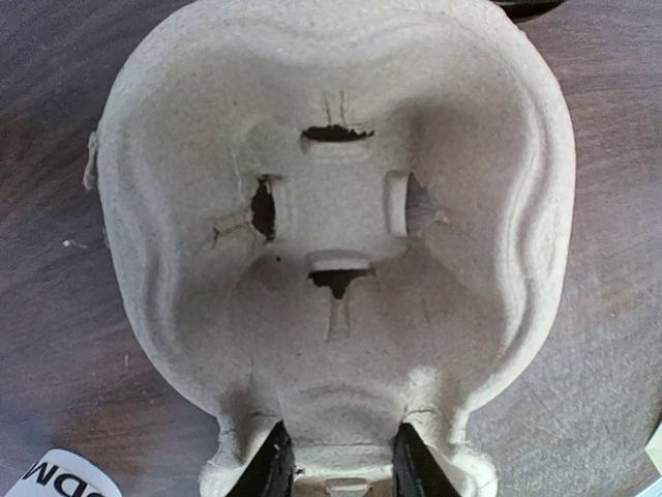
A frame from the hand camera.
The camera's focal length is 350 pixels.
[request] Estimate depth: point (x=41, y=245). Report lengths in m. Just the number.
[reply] 0.113
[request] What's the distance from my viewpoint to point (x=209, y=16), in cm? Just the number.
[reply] 5.2
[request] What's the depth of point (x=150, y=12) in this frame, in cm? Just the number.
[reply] 9.3
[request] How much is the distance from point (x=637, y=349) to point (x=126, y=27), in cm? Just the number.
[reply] 30.4
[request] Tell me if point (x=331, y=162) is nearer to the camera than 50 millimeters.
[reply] no
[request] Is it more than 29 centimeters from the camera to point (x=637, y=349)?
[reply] no
